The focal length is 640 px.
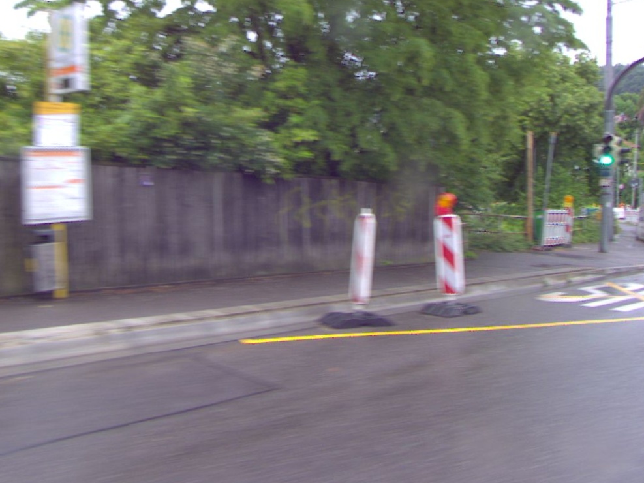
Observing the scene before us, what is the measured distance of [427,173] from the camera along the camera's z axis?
13.7m

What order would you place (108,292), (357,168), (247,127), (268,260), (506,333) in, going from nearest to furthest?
(506,333), (108,292), (247,127), (268,260), (357,168)

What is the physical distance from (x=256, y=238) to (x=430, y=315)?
318cm

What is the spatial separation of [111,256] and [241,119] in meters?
2.65

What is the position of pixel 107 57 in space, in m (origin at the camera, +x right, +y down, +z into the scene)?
(-3.38, -2.79, 9.64)

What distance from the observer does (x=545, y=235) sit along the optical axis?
19.7 meters

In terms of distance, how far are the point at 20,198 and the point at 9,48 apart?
310 centimetres

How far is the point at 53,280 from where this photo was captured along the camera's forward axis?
7.35 meters

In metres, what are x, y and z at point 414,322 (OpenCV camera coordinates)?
(1.04, 0.89, 7.78)

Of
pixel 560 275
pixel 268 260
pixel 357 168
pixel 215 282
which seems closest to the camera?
pixel 215 282

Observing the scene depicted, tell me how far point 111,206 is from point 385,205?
6.41 m

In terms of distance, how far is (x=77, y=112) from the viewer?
8.93 metres

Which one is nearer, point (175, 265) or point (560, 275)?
point (175, 265)

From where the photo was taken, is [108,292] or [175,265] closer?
[108,292]

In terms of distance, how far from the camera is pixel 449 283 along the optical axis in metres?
9.08

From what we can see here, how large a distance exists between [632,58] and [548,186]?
7.33 meters

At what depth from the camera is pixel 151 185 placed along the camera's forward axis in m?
8.96

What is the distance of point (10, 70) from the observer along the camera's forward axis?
950cm

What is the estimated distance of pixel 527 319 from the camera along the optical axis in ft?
27.8

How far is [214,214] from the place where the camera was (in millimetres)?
9918

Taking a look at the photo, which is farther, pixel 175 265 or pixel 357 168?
pixel 357 168

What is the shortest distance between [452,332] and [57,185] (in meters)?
4.84

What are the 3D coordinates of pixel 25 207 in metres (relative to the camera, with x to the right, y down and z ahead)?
(-3.49, -0.37, 7.13)
